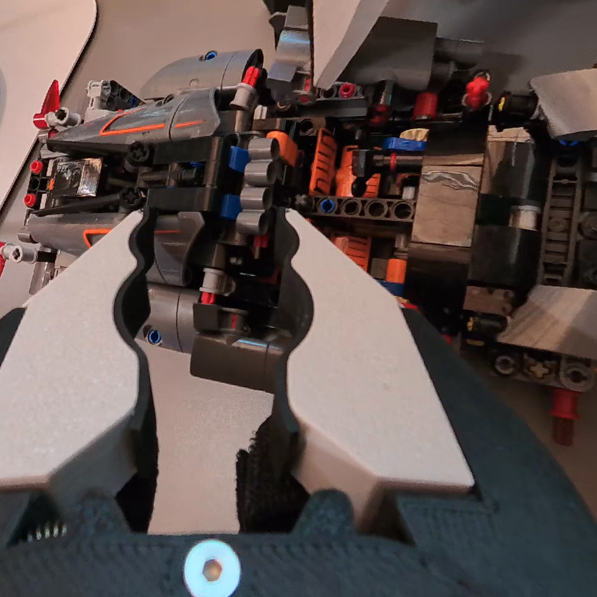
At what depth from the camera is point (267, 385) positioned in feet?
0.460

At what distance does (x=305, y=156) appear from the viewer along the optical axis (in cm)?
15.9

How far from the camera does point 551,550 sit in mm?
64

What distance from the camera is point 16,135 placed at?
24.9 cm

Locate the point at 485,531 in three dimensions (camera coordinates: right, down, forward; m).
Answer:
(0.022, 0.029, 0.065)

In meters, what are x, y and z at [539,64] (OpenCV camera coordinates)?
(0.083, -0.086, 0.174)

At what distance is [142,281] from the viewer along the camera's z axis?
0.100 meters

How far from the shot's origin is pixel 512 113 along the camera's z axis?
0.138 metres

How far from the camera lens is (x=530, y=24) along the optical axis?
0.176 metres

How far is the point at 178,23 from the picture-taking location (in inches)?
8.81

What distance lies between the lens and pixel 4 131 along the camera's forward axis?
252 mm
